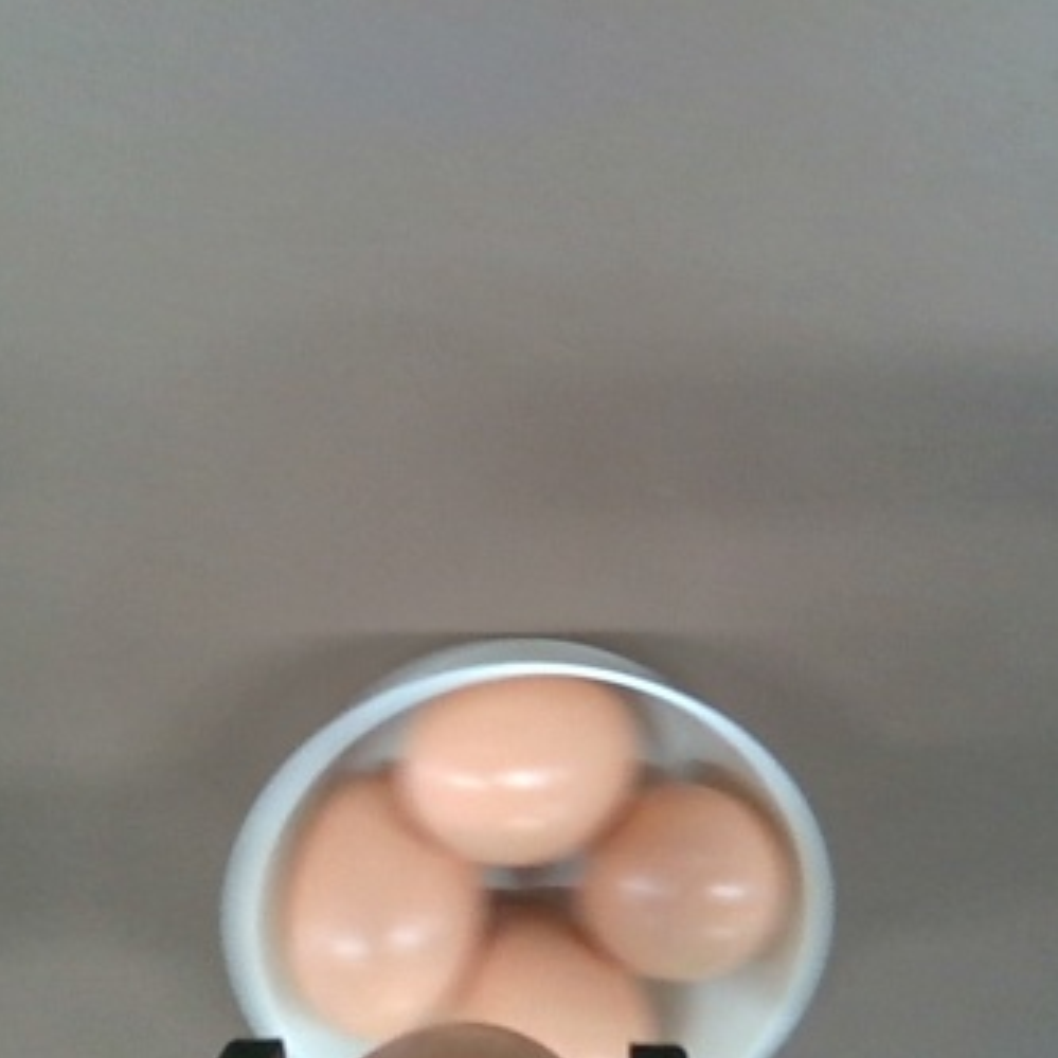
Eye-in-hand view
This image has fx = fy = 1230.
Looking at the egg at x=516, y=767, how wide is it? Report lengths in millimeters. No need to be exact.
About 46 millimetres across.
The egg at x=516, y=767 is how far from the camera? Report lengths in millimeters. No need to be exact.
I'd say 229 millimetres.
